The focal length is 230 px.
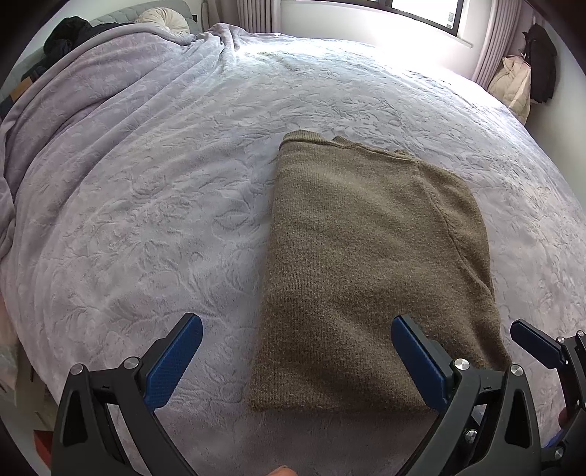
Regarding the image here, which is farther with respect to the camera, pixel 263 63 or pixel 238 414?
pixel 263 63

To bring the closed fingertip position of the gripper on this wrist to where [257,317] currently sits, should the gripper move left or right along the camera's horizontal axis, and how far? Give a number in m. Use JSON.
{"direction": "left", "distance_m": 0.027}

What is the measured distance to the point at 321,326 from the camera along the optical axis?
0.12 meters

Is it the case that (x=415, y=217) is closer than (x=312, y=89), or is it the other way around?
(x=415, y=217)

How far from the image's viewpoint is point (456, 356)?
0.363 ft

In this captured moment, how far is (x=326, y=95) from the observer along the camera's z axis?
371 millimetres

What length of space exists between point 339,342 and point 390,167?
19.4 centimetres

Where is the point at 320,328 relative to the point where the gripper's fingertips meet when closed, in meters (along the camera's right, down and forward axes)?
(0.015, 0.008, -0.011)

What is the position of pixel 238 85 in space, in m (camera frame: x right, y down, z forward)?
(-0.133, -0.394, 0.424)

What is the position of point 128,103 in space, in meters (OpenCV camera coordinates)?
(-0.406, -0.360, 0.353)

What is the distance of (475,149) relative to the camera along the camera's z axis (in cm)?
30.5

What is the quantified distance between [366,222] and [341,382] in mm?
116

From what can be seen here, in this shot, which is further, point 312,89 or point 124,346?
point 312,89

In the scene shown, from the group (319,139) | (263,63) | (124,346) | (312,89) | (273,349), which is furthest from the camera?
(263,63)

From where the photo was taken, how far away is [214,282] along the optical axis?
174mm

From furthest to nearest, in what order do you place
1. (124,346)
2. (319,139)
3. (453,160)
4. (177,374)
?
(453,160), (319,139), (124,346), (177,374)

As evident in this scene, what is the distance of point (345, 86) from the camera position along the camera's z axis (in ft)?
1.33

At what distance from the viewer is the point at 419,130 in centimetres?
32.0

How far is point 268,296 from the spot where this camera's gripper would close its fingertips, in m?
0.02

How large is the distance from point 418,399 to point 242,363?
11.9 centimetres

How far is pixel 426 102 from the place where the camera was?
0.40 metres

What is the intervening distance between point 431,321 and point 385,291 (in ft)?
0.13

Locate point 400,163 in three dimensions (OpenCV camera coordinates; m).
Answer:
(0.120, -0.098, 0.223)

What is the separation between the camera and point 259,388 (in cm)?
11.1

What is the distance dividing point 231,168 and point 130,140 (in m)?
0.27

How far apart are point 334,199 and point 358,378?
132mm

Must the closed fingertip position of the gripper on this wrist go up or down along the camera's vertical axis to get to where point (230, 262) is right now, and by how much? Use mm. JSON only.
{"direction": "up", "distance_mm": 24}
